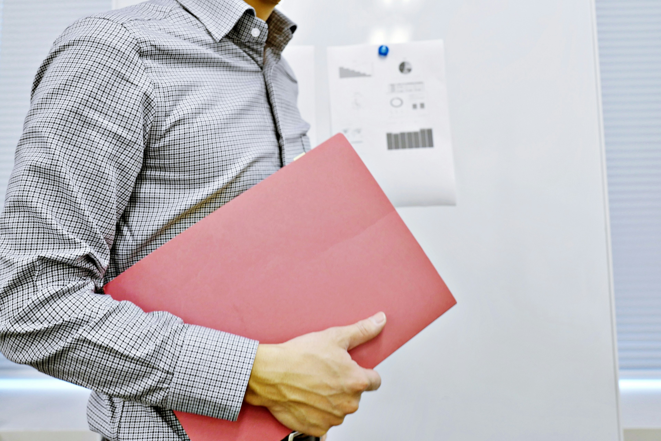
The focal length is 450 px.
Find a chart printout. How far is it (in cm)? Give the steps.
Position in the image: (396, 118)
Edge pixels: (365, 45), (433, 204)
Size in pixels = √((433 − 365)² + (204 − 45)²) = 173 px
Physical size ≈ 31.3 cm
Distance from the camera = focal length × physical size ÷ size in pixels = 450 × 31.3 ÷ 173 = 81.4 cm
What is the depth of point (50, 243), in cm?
30.8
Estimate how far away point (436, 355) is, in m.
0.795
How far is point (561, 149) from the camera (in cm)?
80.4
